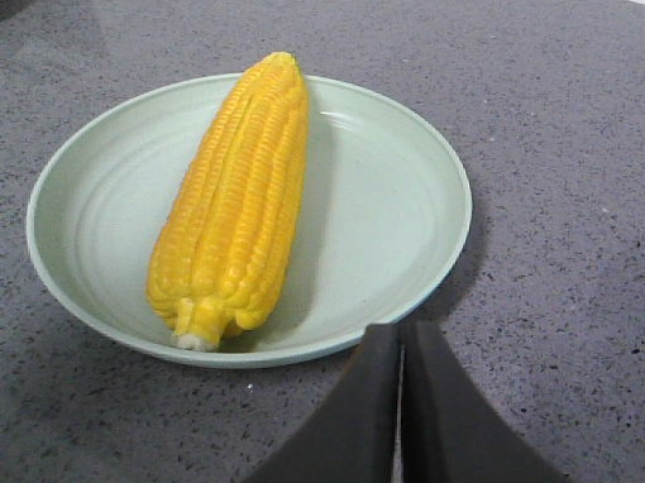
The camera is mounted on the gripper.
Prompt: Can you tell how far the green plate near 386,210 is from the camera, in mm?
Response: 297 millimeters.

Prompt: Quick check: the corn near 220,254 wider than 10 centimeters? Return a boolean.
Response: False

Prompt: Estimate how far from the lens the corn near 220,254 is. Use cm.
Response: 22.9 centimeters.

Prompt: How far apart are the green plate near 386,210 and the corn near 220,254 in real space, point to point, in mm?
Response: 91 millimeters.

